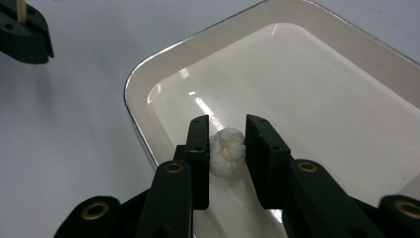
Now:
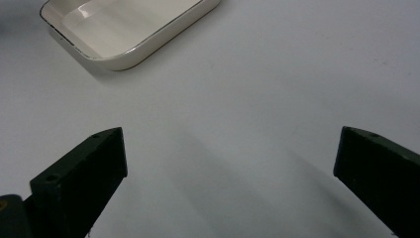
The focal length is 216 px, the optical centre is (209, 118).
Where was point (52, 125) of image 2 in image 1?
out of view
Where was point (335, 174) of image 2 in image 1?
on the gripper
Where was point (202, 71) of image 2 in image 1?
out of view
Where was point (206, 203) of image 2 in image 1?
out of view
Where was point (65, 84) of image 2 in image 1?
out of view
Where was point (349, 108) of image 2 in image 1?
out of view
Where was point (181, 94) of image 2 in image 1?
out of view
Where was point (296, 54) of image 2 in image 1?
out of view
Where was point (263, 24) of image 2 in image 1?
out of view
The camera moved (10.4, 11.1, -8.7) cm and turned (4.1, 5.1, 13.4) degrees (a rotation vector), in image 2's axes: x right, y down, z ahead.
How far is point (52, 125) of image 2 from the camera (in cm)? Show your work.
In image 1: out of view, so can't triangulate
Depth by eye: about 15.5 cm
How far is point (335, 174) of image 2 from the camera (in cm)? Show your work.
In image 1: it moves with the camera, so can't triangulate
Depth by eye: about 10.5 cm
